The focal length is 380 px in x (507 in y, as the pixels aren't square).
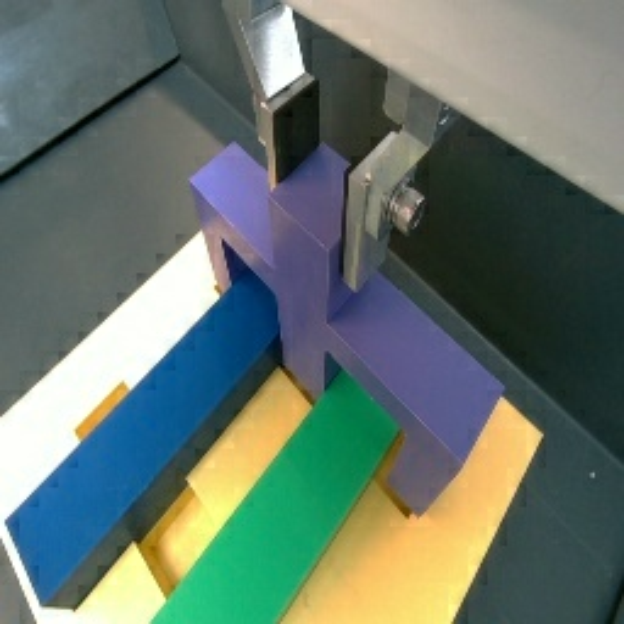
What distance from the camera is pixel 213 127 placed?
39.6 cm

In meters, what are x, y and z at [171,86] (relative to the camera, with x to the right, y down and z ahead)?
(-0.150, -0.190, 0.425)

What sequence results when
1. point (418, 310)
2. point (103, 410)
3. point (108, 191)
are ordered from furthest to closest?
point (108, 191) → point (103, 410) → point (418, 310)

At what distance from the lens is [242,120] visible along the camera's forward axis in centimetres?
40.1

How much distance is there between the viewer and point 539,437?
8.31 inches

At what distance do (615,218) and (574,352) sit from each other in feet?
0.26

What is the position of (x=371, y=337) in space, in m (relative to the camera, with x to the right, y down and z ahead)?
(0.028, 0.008, 0.161)

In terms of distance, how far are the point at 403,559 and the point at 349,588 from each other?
1.13 inches

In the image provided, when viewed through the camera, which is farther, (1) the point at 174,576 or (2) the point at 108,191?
(2) the point at 108,191

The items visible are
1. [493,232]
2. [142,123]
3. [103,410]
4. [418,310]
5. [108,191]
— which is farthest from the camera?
[142,123]

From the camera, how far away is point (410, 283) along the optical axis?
1.041ft

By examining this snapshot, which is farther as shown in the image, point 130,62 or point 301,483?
point 130,62

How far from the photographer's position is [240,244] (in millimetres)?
193

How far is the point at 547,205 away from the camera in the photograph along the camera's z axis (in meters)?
0.22

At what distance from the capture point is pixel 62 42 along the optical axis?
1.269 feet

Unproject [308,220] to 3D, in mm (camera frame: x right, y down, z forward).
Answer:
(1, -25, 141)

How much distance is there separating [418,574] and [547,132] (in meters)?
0.17

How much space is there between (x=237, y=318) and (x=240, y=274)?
0.02 m

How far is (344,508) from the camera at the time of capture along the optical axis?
0.566ft

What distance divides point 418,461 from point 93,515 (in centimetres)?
14.7

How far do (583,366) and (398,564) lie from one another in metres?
0.17

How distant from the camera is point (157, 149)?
383mm
